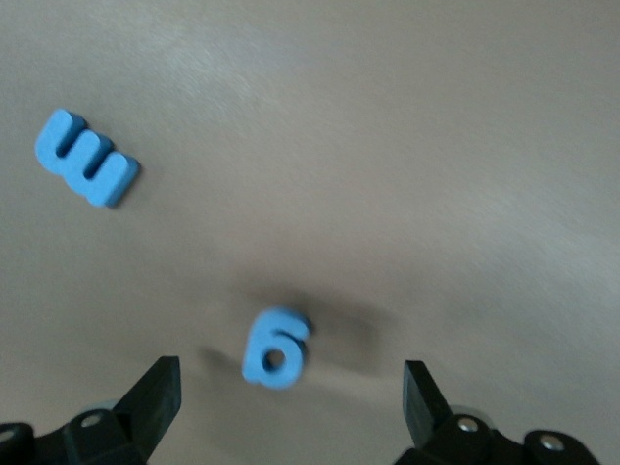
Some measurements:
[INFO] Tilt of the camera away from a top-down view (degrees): 8
